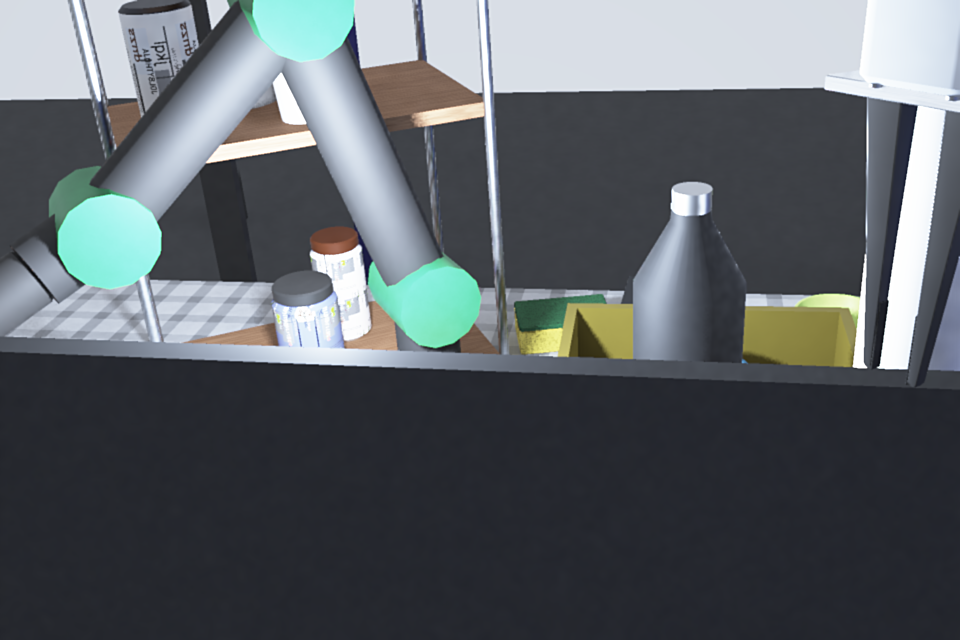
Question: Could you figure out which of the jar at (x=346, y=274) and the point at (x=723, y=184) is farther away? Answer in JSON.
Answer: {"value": "point at (x=723, y=184)"}

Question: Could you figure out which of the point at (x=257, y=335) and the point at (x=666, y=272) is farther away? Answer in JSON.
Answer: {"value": "point at (x=257, y=335)"}

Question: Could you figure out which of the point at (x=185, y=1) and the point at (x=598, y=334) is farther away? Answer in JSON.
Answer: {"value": "point at (x=598, y=334)"}

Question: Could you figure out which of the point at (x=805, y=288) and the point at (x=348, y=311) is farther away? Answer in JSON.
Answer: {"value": "point at (x=805, y=288)"}

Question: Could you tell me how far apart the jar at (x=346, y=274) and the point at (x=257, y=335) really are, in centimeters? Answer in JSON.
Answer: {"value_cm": 15.7}

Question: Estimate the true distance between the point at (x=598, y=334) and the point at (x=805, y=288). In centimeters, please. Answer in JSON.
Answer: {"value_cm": 233.3}

